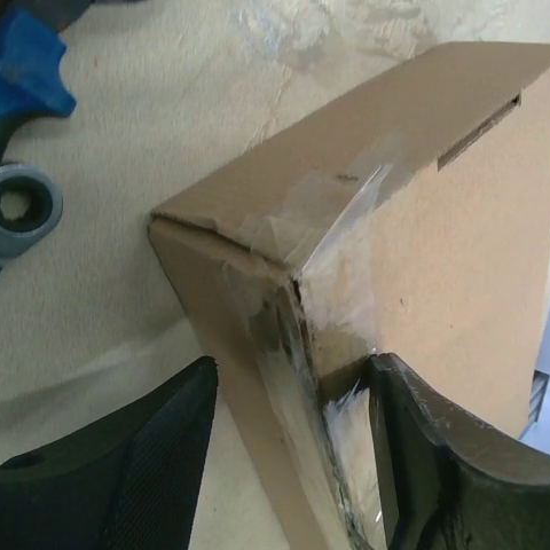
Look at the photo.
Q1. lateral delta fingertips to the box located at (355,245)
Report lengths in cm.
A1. 1.5 cm right

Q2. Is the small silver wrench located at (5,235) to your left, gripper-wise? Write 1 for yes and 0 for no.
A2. 1

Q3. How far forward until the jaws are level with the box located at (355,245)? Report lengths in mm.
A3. 6 mm

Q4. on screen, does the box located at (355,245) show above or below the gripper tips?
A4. above

